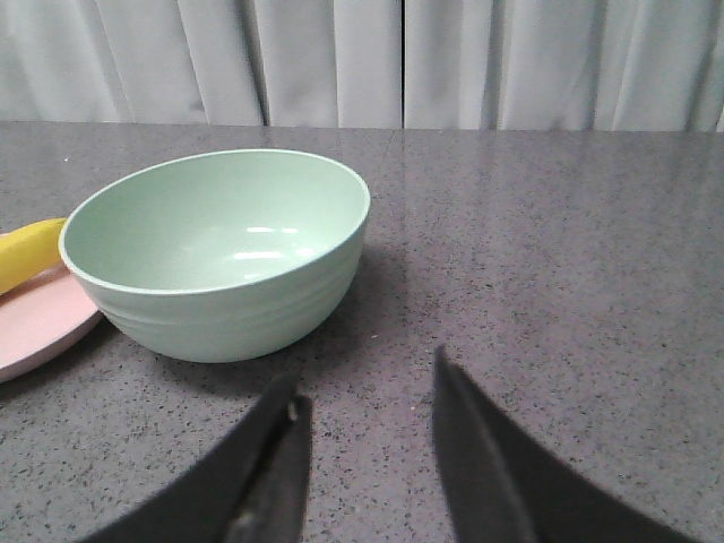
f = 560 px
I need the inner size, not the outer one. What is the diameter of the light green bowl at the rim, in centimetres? 19.1 centimeters.
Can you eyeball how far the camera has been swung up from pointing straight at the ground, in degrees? 56°.
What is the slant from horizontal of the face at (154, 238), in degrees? 68°.
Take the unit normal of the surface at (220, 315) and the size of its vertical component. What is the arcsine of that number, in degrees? 15°.
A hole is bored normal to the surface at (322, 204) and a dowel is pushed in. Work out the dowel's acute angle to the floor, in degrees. 15°.
